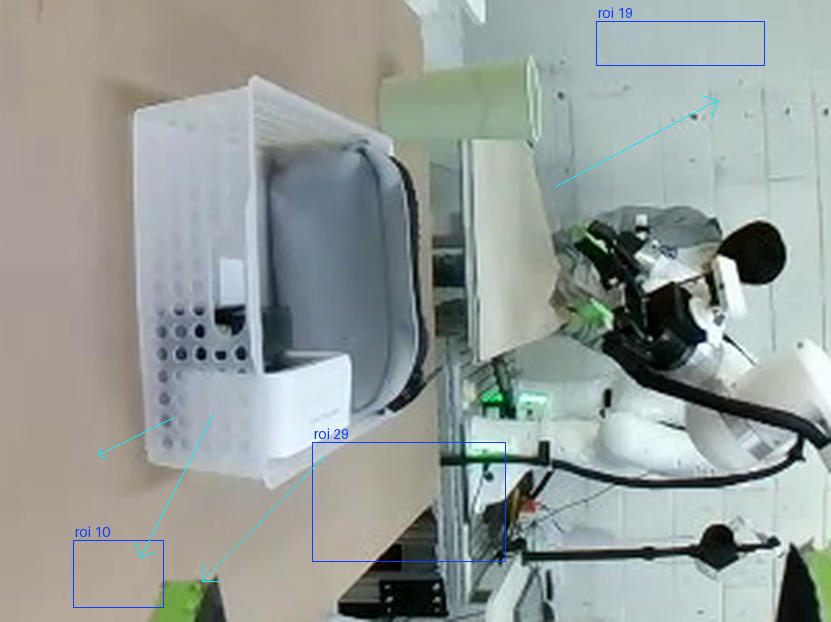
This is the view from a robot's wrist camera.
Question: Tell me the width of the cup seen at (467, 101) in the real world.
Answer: 7.6 cm

